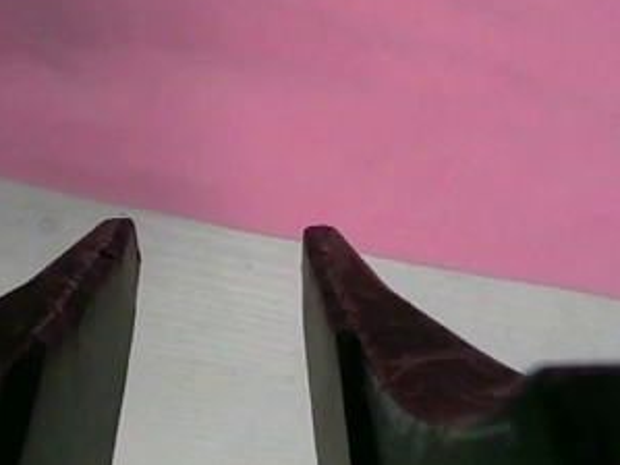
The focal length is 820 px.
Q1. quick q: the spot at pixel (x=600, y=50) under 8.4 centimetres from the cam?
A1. No

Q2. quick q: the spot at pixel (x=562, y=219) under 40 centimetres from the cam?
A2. Yes

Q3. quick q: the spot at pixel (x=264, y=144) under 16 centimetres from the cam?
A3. No

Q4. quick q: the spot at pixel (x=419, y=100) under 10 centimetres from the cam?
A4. No

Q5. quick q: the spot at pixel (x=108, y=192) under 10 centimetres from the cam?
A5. No

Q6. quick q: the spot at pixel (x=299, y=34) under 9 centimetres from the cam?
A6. No

